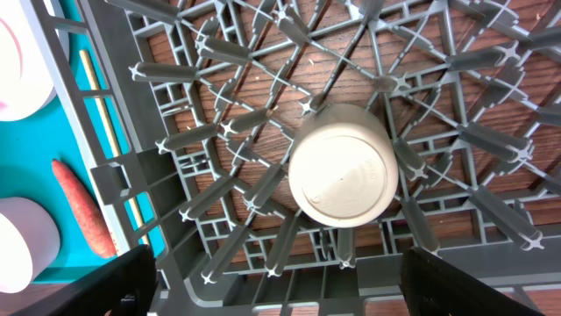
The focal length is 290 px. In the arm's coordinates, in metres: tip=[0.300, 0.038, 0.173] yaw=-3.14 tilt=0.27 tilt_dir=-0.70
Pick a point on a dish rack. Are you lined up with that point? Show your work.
Dish rack: pixel (336, 277)
Where the gripper would land: (301, 195)
Error right in the image ≈ 0.023 m
Error up in the image ≈ -0.112 m
Image right, in the arm's axes = (cos(yaw), sin(yaw)) = (cos(-3.14), sin(-3.14)) = (-1.000, -0.002)
Image up, in the arm's axes = (-sin(yaw), cos(yaw)) = (0.002, -1.000)
Move = error right * image right + error up * image up = 0.023 * (-1.000, -0.002) + (-0.112) * (0.002, -1.000) = (-0.023, 0.112) m
Target = tip + move = (0.300, 0.038) + (-0.023, 0.112) = (0.277, 0.150) m
Length of the move = sqrt((-0.023)^2 + 0.112^2) = 0.114 m
Lined up (within 0.02 m)? 0.114 >= 0.02, so no
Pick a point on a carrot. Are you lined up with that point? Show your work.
Carrot: pixel (84, 207)
Where the gripper would land: (301, 195)
Error right in the image ≈ -0.263 m
Error up in the image ≈ -0.082 m
Image right, in the arm's axes = (cos(yaw), sin(yaw)) = (cos(-3.14), sin(-3.14)) = (-1.000, -0.002)
Image up, in the arm's axes = (-sin(yaw), cos(yaw)) = (0.002, -1.000)
Move = error right * image right + error up * image up = -0.263 * (-1.000, -0.002) + (-0.082) * (0.002, -1.000) = (0.263, 0.083) m
Target = tip + move = (0.300, 0.038) + (0.263, 0.083) = (0.563, 0.121) m
Length of the move = sqrt(0.263^2 + 0.083^2) = 0.276 m
Lined up (within 0.02 m)? 0.276 >= 0.02, so no
